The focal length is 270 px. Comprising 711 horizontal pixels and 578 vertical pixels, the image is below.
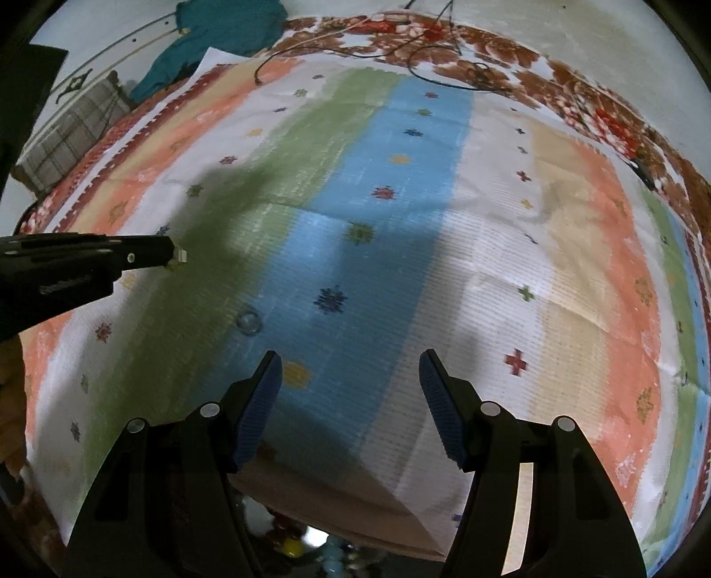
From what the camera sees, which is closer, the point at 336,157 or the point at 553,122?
the point at 336,157

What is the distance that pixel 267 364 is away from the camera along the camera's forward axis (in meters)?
0.103

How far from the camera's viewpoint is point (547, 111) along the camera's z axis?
1.155ft

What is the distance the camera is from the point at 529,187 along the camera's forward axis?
0.248 m

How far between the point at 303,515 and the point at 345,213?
230 mm

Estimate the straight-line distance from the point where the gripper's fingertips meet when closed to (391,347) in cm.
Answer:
5.3

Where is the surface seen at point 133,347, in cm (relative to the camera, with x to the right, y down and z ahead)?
(-18.5, 4.8, 16.9)

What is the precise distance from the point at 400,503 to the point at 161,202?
1.172 feet

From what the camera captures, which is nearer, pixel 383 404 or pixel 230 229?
pixel 383 404

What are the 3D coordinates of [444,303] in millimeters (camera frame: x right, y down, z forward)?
(64, 9, 188)

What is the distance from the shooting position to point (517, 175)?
256mm

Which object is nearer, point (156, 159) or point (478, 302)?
point (478, 302)

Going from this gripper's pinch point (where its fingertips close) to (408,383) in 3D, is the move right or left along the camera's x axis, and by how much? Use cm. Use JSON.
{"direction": "right", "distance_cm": 3.3}

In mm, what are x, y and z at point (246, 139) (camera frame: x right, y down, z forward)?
(-135, -189, 286)

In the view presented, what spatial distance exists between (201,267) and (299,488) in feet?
0.603

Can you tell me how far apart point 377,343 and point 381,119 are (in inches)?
10.93

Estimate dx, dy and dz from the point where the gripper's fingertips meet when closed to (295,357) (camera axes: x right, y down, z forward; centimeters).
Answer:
(-4.1, 0.8, 4.8)

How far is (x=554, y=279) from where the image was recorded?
19.2cm

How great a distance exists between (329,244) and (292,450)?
0.503 ft

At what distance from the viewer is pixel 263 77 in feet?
1.264

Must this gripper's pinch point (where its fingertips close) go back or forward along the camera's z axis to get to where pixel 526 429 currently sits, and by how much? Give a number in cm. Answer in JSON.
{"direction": "back", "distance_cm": 6.1}

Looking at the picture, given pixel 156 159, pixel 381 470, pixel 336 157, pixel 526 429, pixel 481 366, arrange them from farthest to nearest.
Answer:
pixel 156 159 → pixel 336 157 → pixel 481 366 → pixel 381 470 → pixel 526 429

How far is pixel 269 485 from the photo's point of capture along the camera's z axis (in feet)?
0.442

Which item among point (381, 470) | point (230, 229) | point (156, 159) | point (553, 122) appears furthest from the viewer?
point (553, 122)

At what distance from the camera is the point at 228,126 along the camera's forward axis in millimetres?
305

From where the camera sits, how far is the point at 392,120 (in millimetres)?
296

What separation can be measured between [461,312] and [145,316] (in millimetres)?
255
